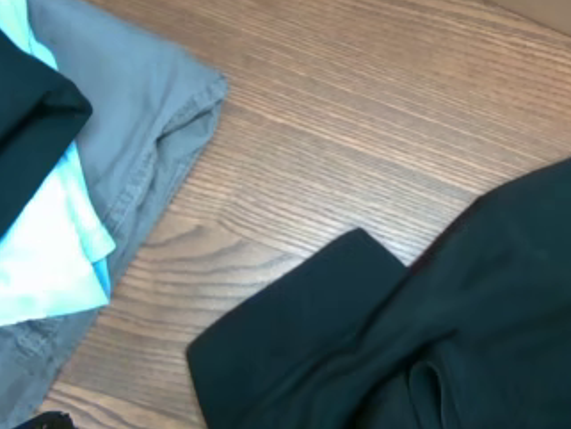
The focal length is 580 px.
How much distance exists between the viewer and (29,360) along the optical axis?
1.045ft

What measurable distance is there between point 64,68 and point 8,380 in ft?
0.558

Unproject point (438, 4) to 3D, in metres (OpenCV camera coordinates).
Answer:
(0.125, -0.170, 0.463)

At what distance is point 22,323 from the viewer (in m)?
0.322

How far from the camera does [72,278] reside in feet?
1.039

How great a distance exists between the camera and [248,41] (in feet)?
1.439

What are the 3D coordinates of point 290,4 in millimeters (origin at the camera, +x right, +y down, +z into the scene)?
(6, -159, 450)

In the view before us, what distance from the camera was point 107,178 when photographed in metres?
0.334

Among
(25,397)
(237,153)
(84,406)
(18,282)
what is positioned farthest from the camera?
(237,153)

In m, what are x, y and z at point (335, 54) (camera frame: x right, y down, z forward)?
(0.039, -0.121, 0.443)

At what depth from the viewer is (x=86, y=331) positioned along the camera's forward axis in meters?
0.371

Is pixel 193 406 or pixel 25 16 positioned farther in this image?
pixel 193 406

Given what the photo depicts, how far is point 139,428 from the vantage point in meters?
0.369

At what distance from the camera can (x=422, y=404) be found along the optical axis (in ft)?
1.212

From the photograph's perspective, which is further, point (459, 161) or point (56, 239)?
point (459, 161)

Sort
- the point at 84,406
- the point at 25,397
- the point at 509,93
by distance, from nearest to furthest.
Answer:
1. the point at 25,397
2. the point at 84,406
3. the point at 509,93

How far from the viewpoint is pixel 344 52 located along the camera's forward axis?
1.457 feet

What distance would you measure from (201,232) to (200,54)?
0.429ft

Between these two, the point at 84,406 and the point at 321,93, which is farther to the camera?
the point at 321,93

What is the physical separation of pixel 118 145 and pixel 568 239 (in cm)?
32.6

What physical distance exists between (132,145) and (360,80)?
186mm

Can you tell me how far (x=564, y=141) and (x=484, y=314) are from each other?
0.532ft

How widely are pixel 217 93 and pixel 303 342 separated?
16.7 cm
